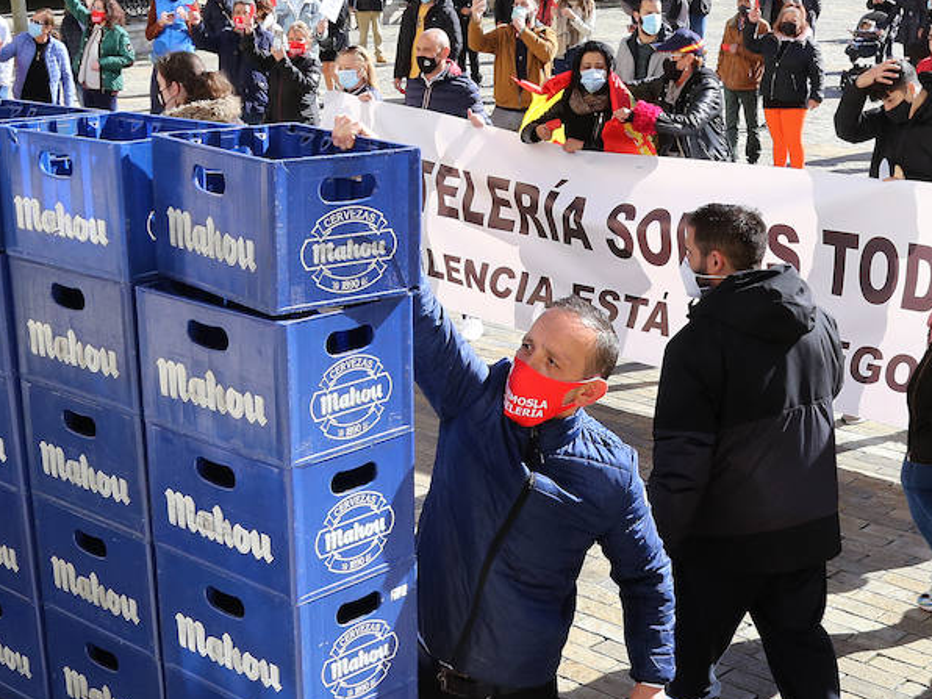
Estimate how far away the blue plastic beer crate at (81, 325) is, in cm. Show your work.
Edges: (10, 258), (136, 411)
True size ≈ 45.4 cm
Size in the image = √((136 − 10)² + (411 − 258)²) = 198 px
Focal length ≈ 1570 px
Depth = focal length × true size / size in the image = 1570 × 45.4 / 198 = 360.0 cm
